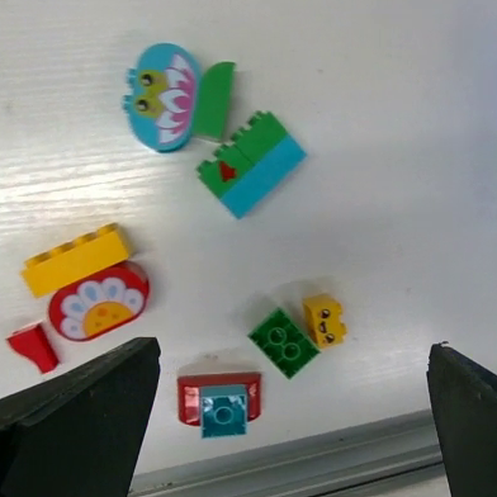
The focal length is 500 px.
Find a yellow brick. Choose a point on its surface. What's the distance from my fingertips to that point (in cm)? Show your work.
Where the fingertips would meet: pixel (290, 353), depth ≈ 14.9 cm
Yellow brick: pixel (100, 249), depth ≈ 31.3 cm
Forward = object depth - fingertip depth = 31.3 - 14.9 = 16.4 cm
Right of the fingertips ≈ -12.6 cm
Down from the fingertips ≈ -4.7 cm
Straight-line distance = √(forward² + right² + down²) = √(16.4² + (-12.6)² + (-4.7)²) = 21.2 cm
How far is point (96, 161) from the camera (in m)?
0.330
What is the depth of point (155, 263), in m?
0.353
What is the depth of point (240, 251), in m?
0.366
